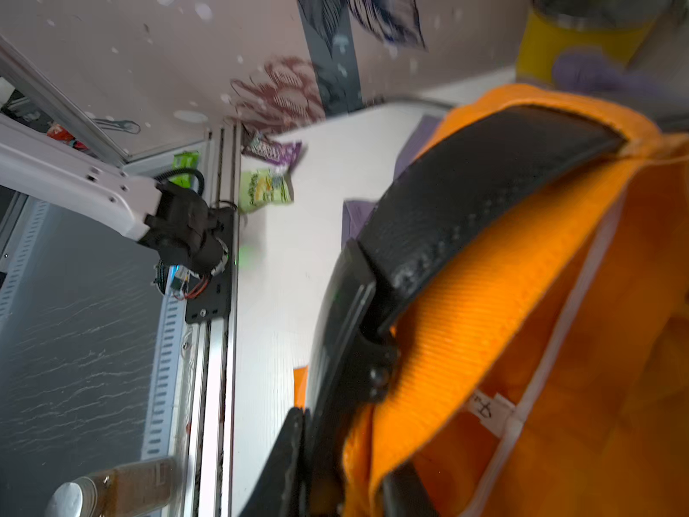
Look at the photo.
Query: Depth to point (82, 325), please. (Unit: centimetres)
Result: Roughly 49.0 centimetres from the viewpoint.
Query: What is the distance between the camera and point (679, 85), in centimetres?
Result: It's 46.9 centimetres away.
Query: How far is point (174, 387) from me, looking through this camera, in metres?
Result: I'd say 0.419 metres.
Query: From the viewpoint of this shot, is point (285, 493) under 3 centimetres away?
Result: Nope.
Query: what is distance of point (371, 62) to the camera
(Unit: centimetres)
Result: Roughly 57.5 centimetres.
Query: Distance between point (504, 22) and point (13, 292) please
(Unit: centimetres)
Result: Close to 106.2 centimetres.
